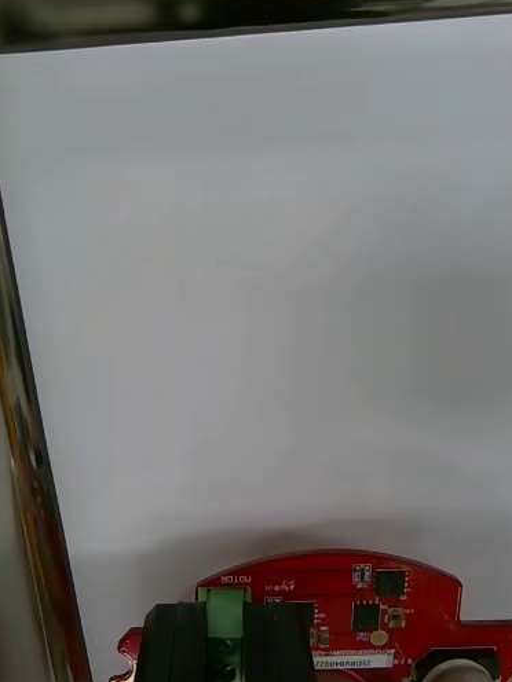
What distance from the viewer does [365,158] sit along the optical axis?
0.358 feet

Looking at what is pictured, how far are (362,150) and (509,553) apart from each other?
100 mm

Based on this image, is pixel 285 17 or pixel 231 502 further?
pixel 231 502

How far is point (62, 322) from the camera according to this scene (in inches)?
4.36

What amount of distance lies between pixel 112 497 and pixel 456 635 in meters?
0.084

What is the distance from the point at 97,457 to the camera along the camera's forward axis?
11.7cm

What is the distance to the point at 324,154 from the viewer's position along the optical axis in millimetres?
108

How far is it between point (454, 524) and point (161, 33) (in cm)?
12.2

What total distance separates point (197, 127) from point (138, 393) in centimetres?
5.5

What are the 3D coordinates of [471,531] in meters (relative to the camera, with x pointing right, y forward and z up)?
(0.051, 0.128, -0.045)

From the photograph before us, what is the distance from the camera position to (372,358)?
0.118 m

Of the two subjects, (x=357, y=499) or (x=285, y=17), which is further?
(x=357, y=499)

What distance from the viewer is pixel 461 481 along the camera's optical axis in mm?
125

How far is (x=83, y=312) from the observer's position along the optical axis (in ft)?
0.363

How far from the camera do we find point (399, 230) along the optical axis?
112 millimetres

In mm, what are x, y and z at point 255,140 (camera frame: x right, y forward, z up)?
(0, 107, 39)

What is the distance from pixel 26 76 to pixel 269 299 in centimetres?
6.2

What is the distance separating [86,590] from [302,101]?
0.386ft

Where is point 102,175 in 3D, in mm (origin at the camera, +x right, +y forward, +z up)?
(-30, 105, 32)

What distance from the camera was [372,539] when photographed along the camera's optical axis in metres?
0.127
